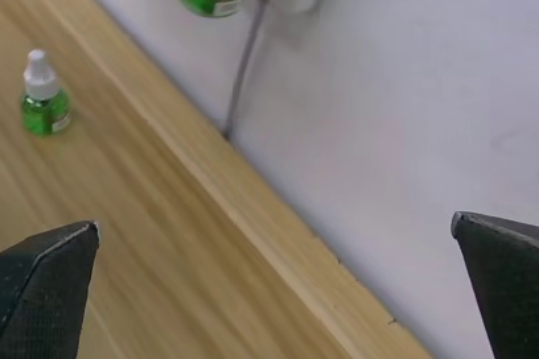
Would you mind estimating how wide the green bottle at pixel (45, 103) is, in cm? ~3.3 cm
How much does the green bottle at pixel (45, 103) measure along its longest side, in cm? ~7.5 cm
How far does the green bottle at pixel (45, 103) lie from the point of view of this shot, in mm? ~441 mm
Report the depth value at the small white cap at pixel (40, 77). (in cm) ~43.0 cm
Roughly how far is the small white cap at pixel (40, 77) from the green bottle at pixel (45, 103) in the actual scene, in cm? ~2.3 cm
